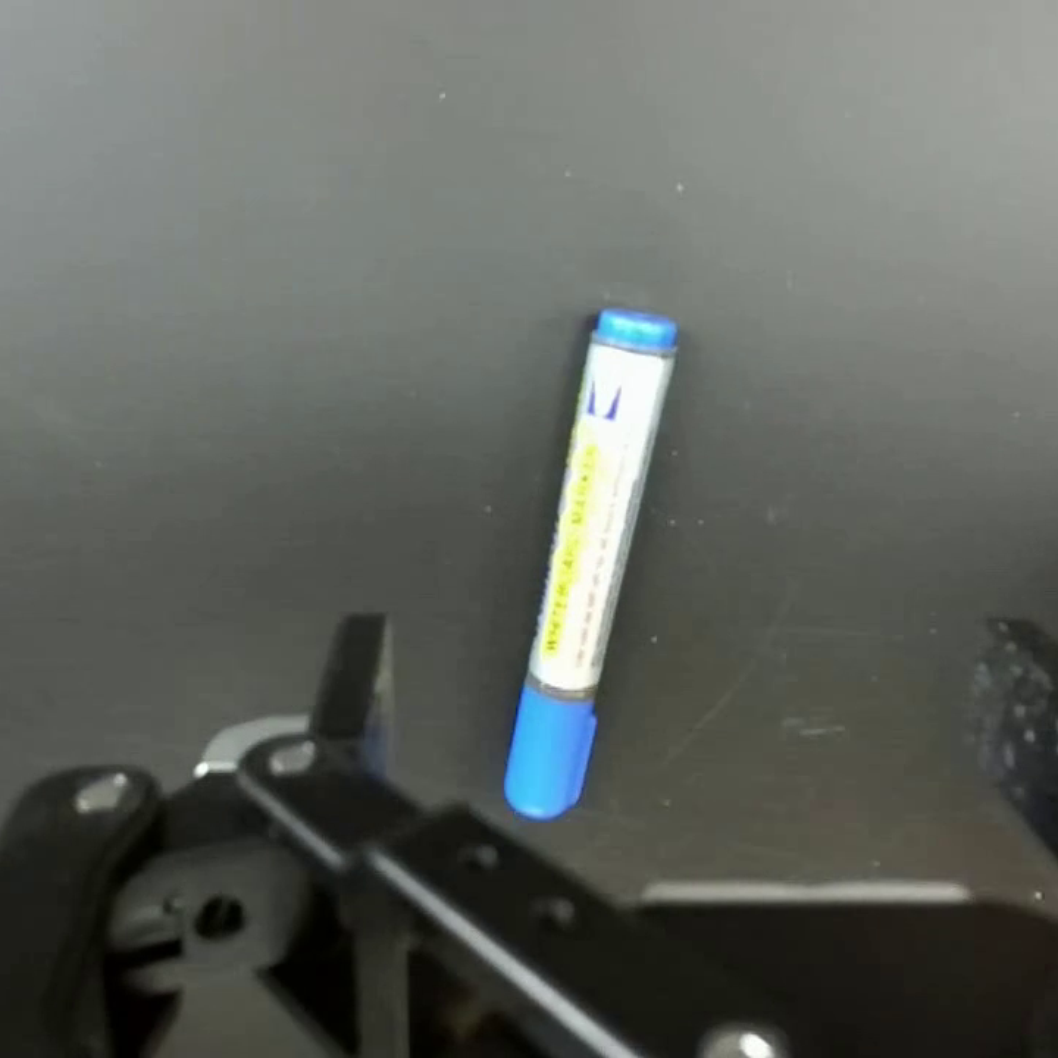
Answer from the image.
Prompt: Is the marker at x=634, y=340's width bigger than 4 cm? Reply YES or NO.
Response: NO

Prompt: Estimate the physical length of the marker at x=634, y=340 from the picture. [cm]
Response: About 12.7 cm

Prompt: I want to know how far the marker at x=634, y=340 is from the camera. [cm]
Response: About 23.3 cm

